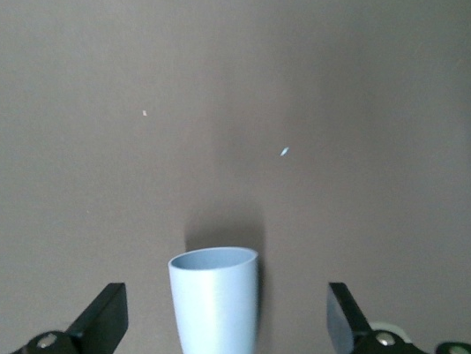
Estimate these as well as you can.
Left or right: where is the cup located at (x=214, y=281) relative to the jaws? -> Left, that's it.
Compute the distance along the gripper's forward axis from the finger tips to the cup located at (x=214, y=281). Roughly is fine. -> 122 mm forward.
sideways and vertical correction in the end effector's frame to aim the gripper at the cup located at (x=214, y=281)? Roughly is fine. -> You'd move 12 mm left and 45 mm down.
